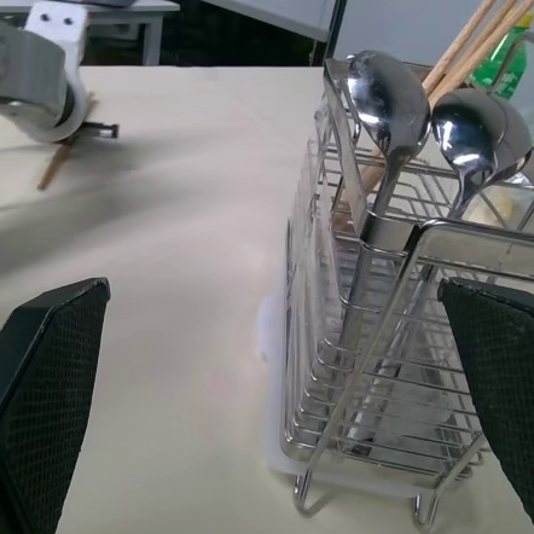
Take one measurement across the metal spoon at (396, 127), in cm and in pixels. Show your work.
True size ~ 2.6 cm
Opposite edges: (369, 133), (429, 121)
Apparent size = sqrt((429 - 369)**2 + (133 - 121)**2) = 61 px
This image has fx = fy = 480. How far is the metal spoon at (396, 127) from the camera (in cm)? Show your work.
Distance from the camera = focal length * true size / apparent size = 480 * 2.6 / 61 = 20.5 cm
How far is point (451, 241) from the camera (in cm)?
13.2
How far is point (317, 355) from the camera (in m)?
0.183
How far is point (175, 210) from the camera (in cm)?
40.6
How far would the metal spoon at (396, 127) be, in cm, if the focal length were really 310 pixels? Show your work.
Distance from the camera = focal length * true size / apparent size = 310 * 2.6 / 61 = 13.2 cm
